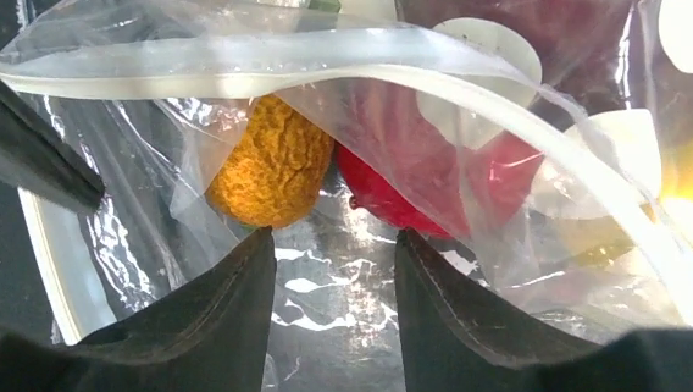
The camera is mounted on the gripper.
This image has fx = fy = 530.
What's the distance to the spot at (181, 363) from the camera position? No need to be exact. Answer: approx. 62 millimeters
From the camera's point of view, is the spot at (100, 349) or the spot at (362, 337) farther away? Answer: the spot at (362, 337)
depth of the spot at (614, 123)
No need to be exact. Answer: approx. 104 millimeters
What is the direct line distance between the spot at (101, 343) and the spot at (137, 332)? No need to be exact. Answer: approx. 6 millimeters
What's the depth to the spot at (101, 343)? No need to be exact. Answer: approx. 71 millimeters
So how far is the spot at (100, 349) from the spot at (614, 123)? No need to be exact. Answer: approx. 97 millimeters
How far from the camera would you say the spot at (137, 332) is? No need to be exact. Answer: approx. 76 millimeters
